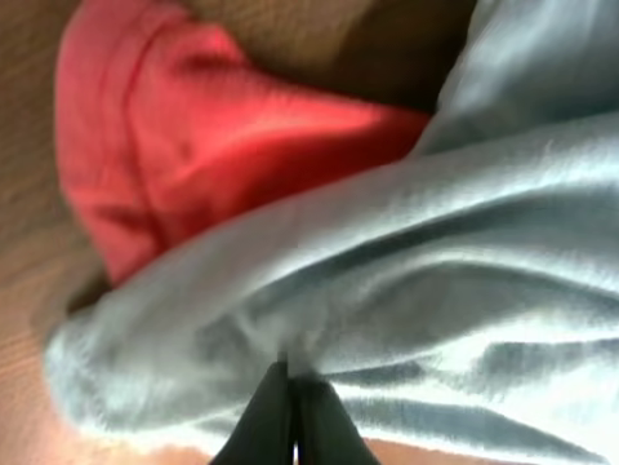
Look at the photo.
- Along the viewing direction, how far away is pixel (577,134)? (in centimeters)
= 10.1
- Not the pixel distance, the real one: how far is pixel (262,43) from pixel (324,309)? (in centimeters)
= 7.1
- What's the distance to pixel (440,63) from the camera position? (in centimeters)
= 10.4
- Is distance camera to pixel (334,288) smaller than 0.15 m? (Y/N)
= Y.
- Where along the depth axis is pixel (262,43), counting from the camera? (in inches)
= 4.0
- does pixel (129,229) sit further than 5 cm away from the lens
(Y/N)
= Y.
